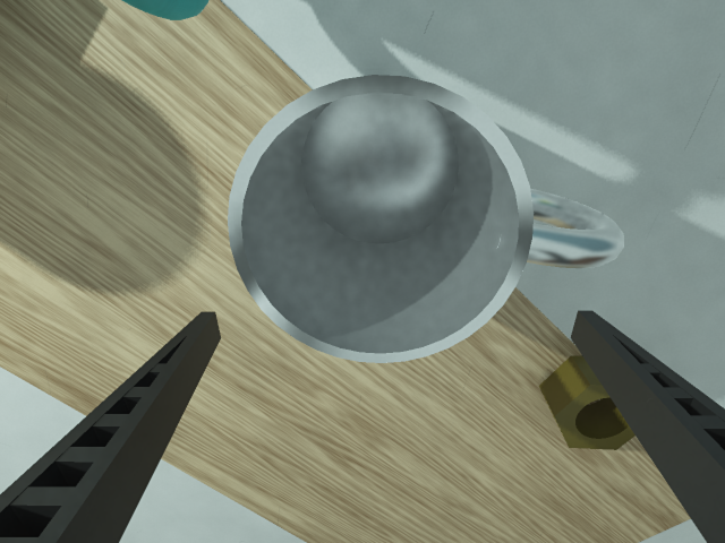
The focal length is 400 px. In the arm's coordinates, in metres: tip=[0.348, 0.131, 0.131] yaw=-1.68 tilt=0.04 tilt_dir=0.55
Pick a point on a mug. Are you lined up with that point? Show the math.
Mug: at (394, 220)
Going straight down, the gripper lands at: (389, 234)
Gap right in the image ~ 0.002 m
Gap up in the image ~ 0.006 m
Image right, in the arm's axes = (cos(yaw), sin(yaw)) = (cos(-1.68), sin(-1.68)) = (-0.109, -0.994)
Image up, in the arm's axes = (-sin(yaw), cos(yaw)) = (0.994, -0.109)
Move = gap right * image right + gap up * image up = 0.002 * (-0.109, -0.994) + 0.006 * (0.994, -0.109) = (0.006, -0.003) m
Target = tip + move = (0.348, 0.131) + (0.006, -0.003) = (0.354, 0.128) m
Distance to move = sqrt(0.006**2 + (-0.003)**2) = 0.007 m
Lined up (within 0.02 m)? 0.007 < 0.02, so yes
